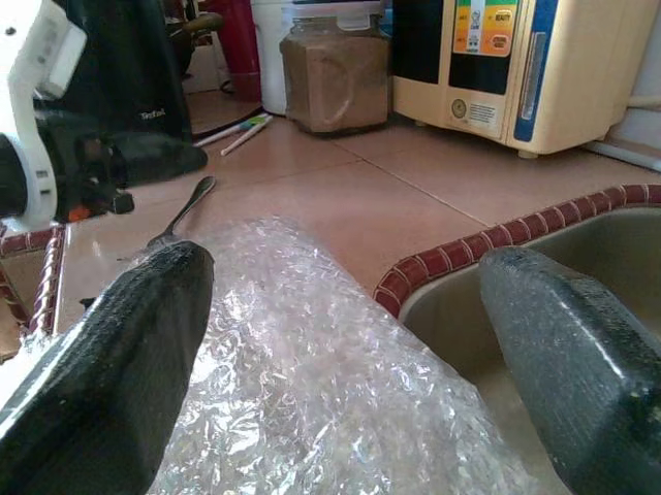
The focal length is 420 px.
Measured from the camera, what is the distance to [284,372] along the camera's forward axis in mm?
145

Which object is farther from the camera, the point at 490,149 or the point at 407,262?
the point at 490,149

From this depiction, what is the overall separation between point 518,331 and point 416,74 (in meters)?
0.43

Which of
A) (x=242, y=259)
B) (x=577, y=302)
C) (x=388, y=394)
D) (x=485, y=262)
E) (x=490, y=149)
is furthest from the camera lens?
(x=490, y=149)

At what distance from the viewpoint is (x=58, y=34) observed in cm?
21.1

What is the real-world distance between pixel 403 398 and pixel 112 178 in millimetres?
211

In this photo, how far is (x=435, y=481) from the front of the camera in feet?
0.35

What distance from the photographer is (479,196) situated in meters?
0.34

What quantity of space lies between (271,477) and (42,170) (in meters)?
0.19

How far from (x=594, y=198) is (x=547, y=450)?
1.052 ft

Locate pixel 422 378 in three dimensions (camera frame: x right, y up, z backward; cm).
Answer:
(2.9, -4.4, -12.9)

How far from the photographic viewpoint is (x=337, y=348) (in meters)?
0.15

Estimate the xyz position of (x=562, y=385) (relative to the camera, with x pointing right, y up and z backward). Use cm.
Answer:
(3.9, -2.4, -6.9)

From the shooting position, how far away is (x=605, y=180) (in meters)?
0.35

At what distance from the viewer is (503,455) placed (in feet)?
0.37

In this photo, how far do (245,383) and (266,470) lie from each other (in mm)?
33

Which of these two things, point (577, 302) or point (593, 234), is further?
point (593, 234)

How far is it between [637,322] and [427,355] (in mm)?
80

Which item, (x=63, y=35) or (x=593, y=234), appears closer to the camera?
(x=63, y=35)

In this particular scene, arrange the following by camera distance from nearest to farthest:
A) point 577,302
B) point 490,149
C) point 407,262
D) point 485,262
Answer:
1. point 577,302
2. point 485,262
3. point 407,262
4. point 490,149

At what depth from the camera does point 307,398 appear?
0.439ft

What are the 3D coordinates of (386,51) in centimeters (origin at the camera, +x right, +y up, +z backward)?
(6.5, 21.6, -47.0)

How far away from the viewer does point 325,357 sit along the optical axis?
14.6cm
